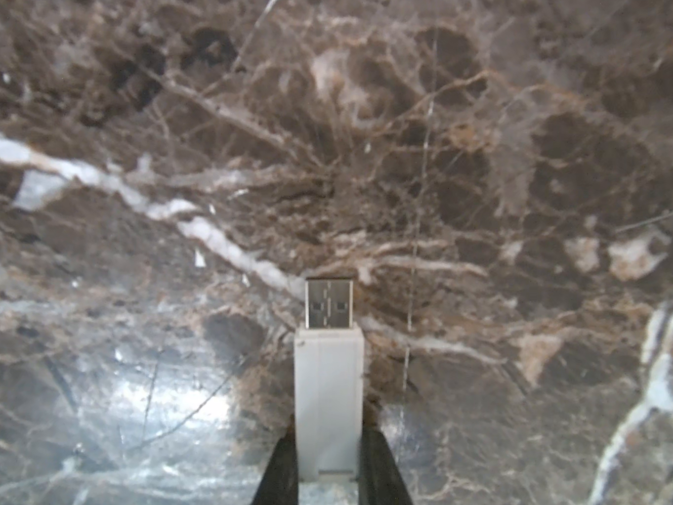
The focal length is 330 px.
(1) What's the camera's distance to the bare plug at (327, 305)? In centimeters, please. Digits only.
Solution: 8.9
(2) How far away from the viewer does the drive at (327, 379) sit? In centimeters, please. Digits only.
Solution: 8.8
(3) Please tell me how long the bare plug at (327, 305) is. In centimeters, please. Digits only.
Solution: 5.2
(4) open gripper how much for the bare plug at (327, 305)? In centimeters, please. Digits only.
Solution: 1.8
